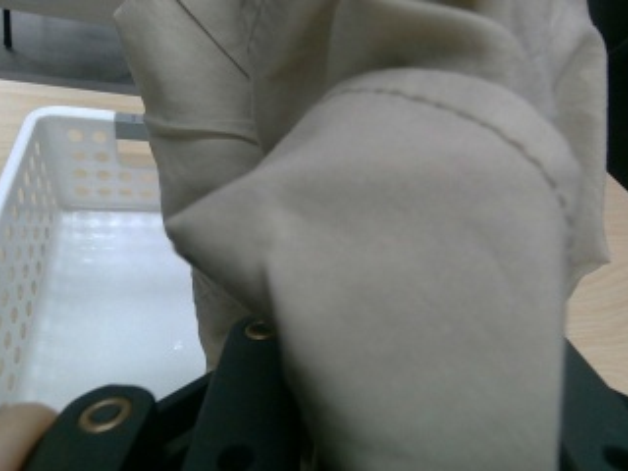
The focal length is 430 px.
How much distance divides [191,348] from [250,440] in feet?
0.705

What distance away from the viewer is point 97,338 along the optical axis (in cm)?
25.1

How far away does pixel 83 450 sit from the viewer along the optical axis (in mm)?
62

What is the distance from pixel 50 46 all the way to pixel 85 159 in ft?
5.420

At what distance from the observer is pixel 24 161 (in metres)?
0.236

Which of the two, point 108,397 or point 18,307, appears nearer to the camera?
point 108,397

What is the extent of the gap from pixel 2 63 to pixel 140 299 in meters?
1.598

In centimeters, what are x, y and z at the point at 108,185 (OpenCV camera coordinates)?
(-14.6, -3.6, 30.8)

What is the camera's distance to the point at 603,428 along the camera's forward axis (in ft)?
0.199

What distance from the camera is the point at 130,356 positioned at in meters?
0.250

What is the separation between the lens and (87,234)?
0.978 feet

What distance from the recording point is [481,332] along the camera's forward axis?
0.184 feet

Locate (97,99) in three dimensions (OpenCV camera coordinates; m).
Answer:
(-0.209, -0.132, 0.416)

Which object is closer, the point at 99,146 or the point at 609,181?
the point at 99,146

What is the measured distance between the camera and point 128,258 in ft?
0.968

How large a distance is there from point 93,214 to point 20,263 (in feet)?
0.289

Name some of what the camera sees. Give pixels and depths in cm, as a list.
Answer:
- beige cloth (403, 244): 5.9 cm
- basket (30, 214): 24.7 cm

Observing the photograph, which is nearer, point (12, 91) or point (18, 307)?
point (18, 307)
